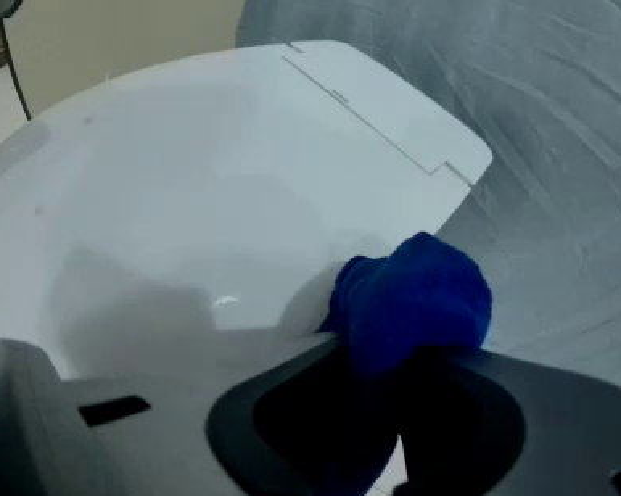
Input: What depth does the camera see the toilet lid @ (x=176, y=194) at in cm? Number only.
Output: 18.9
Input: distance from the blue cloth @ (x=409, y=298) to the toilet lid @ (x=176, y=194) in cm? Number only.
Output: 18.8
Input: Tell me: the spot at (x=177, y=50) or the blue cloth @ (x=409, y=298), which is nearer the camera?
Output: blue cloth @ (x=409, y=298)
Input: How far back from the lens is the spot at (x=594, y=223) in cm? Number only.
Output: 27.2
Input: Along the camera's depth axis, how much farther is the spot at (x=555, y=58) than the spot at (x=174, y=268) in cm? Number only.
Output: 3.2
Input: Checking: how far is the spot at (x=156, y=274) from my camera right now in cm? Number only.
Output: 16.0
Input: does the spot at (x=227, y=248) exceed 10 centimeters in distance from the camera
True or false?
Output: true
Input: From the camera, how far is the spot at (x=372, y=213) in cm? Number only.
Output: 21.2
